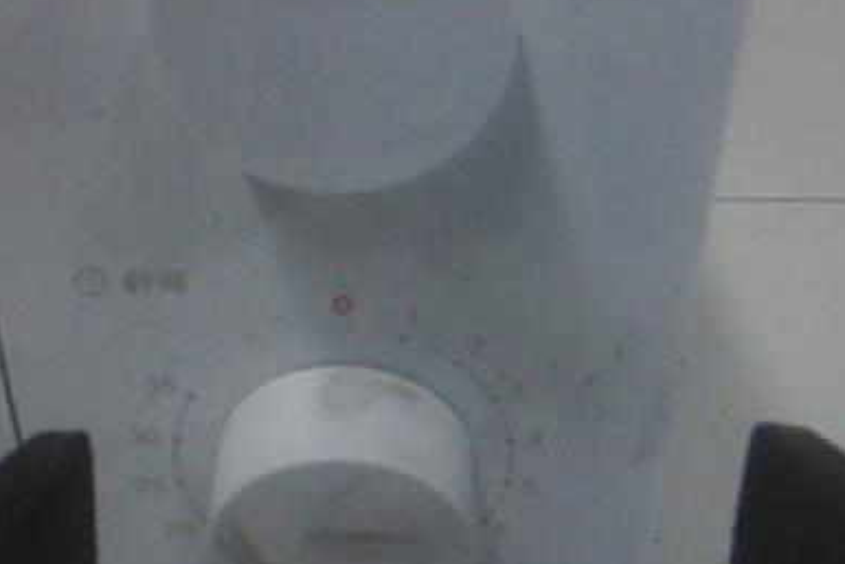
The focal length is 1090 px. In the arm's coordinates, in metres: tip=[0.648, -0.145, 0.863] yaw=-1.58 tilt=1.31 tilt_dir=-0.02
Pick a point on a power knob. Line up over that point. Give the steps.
Power knob: at (332, 1)
Spot straight below the gripper: below the picture
Offset right in the picture ≈ -0.011 m
Offset up in the picture ≈ 0.020 m
Picture right, in the arm's axes = (cos(yaw), sin(yaw)) = (cos(-1.58), sin(-1.58)) = (-0.009, -1.000)
Picture up, in the arm's axes = (-sin(yaw), cos(yaw)) = (1.000, -0.009)
Move = offset right × picture right + offset up × picture up = -0.011 × (-0.009, -1.000) + 0.020 × (1.000, -0.009) = (0.020, 0.011) m
Target = tip + move = (0.648, -0.145) + (0.020, 0.011) = (0.668, -0.134) m
Distance to move = √(0.020² + 0.011²) = 0.023 m
Lined up before moving (within 0.02 m)? 0.023 ≥ 0.02, so no
